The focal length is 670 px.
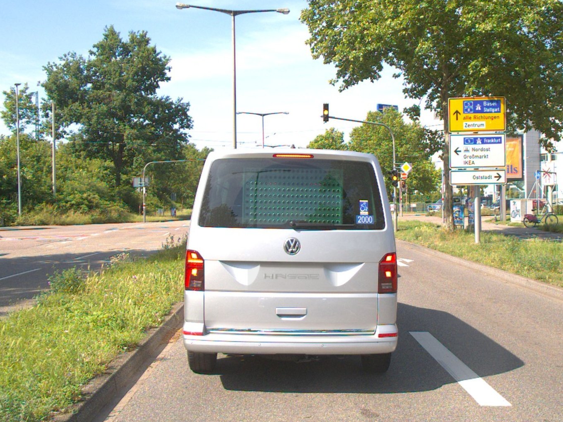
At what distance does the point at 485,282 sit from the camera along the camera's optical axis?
43.9 ft

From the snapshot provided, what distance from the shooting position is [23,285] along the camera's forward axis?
13615mm

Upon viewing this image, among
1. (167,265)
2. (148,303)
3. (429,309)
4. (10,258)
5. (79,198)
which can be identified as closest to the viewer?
(148,303)

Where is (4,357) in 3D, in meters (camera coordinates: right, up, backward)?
(-2.26, -1.14, -5.59)

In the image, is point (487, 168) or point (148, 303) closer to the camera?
point (148, 303)

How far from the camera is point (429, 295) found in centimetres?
1158

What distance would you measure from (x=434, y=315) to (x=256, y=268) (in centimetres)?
467

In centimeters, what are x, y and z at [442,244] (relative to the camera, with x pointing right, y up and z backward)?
(549, -109, -2276)

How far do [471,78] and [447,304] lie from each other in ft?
56.7

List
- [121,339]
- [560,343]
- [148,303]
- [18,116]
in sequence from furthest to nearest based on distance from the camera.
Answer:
[18,116], [148,303], [560,343], [121,339]

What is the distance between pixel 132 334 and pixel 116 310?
25.4 inches

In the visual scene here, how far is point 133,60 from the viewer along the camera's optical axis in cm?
7834

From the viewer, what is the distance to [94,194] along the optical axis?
2562 inches

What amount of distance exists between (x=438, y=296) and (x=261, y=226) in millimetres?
6631

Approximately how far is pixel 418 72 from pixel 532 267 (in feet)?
39.7

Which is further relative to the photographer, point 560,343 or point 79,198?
point 79,198

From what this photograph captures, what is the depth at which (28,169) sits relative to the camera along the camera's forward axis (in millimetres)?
56848

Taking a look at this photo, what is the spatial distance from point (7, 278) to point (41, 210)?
40.0 meters

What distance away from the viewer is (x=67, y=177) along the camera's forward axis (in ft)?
223

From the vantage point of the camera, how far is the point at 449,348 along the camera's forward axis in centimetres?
706

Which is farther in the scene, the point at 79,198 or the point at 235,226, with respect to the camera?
the point at 79,198

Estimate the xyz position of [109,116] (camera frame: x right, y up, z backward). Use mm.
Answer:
(-19283, 10205, -76039)

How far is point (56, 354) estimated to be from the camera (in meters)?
5.88
